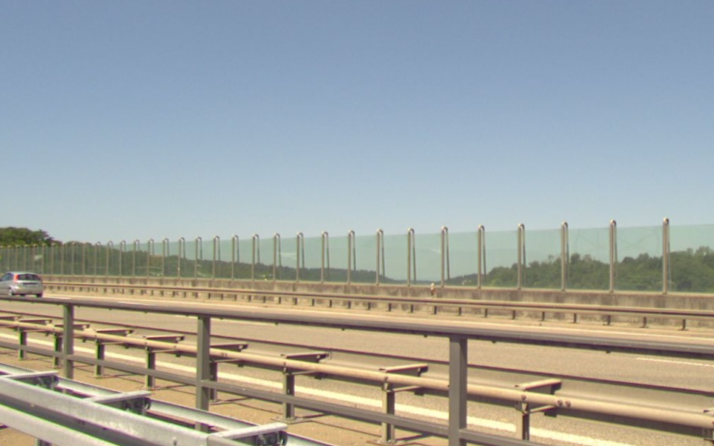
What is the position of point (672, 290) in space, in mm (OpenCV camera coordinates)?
(10465, 2180, 23509)

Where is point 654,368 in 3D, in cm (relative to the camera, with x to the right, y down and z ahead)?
(525, 250, 1251)

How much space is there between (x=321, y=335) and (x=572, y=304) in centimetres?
1074

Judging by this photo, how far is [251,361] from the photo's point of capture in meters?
7.12

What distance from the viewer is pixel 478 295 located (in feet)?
96.5

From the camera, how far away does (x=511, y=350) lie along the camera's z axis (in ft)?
52.0

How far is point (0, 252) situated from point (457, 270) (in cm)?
5462

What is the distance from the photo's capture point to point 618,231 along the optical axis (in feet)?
82.4

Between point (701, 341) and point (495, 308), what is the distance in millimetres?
8812

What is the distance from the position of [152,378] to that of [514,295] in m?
20.1

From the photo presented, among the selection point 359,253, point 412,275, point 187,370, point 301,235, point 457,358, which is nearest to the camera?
point 187,370

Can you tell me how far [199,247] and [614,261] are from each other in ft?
91.2

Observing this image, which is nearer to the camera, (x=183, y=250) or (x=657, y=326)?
(x=657, y=326)

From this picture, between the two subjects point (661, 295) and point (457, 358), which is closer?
point (457, 358)

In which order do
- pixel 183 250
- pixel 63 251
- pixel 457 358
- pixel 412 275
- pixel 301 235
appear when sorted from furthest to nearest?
pixel 63 251
pixel 183 250
pixel 301 235
pixel 412 275
pixel 457 358

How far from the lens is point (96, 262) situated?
185 ft

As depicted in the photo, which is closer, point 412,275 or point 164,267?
point 412,275

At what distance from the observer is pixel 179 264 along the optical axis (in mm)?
47232

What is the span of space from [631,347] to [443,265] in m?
14.8

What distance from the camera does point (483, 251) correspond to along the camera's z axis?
96.8 feet

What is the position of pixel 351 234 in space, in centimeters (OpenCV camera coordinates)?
(-22, 55, 3541)

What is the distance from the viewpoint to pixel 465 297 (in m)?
29.9

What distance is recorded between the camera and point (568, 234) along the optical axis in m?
26.6
